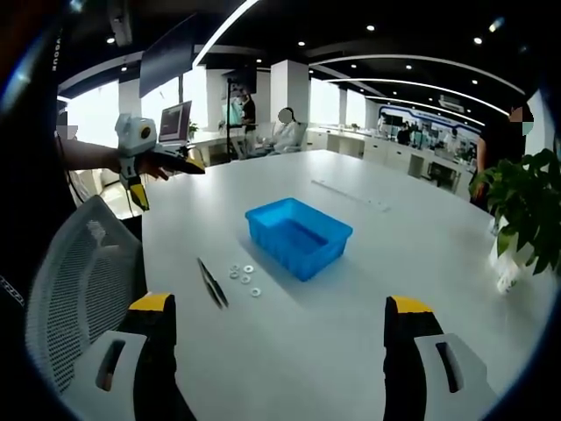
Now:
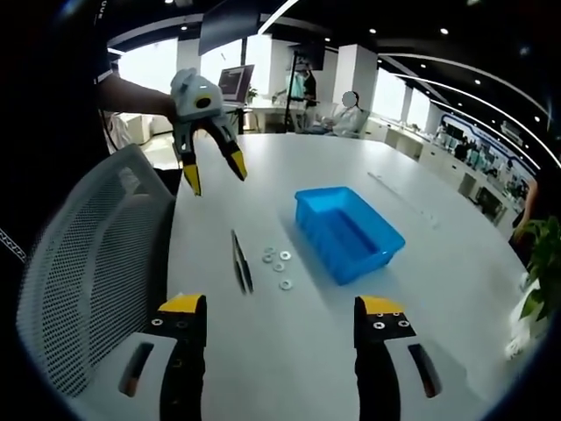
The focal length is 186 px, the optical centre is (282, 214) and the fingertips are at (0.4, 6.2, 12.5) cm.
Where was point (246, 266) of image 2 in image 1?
[217, 285]
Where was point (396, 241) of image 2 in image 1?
[344, 231]
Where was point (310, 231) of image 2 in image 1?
[266, 244]
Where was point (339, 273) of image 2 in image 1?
[299, 271]
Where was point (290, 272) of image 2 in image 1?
[256, 281]
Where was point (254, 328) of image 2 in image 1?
[237, 335]
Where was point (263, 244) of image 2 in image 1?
[227, 264]
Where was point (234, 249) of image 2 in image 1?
[203, 273]
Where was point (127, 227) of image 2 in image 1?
[105, 275]
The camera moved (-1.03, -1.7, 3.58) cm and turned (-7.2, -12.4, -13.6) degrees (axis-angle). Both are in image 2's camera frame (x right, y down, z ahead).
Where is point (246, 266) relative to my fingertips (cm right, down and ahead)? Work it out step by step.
Same point in image 1: (217, 285)
Lens distortion: too large to triangulate
Estimated depth ≈ 24.5 cm
Right of the camera ≈ -5.0 cm
Down from the camera ≈ 7.2 cm
From the fingertips = (right, down, depth) − fingertips = (-5.0, 7.2, 24.5) − (0.4, 6.2, 12.5) = (-5.4, 1.0, 12.0) cm
Between the fingers? no
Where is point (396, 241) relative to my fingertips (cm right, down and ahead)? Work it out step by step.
Same point in image 1: (344, 231)
Lens distortion: too large to triangulate
Estimated depth ≈ 24.9 cm
Right of the camera ≈ 17.8 cm
Down from the camera ≈ 4.2 cm
From the fingertips = (right, down, depth) − fingertips = (17.8, 4.2, 24.9) − (0.4, 6.2, 12.5) = (17.4, -2.0, 12.4) cm
Between the fingers? no
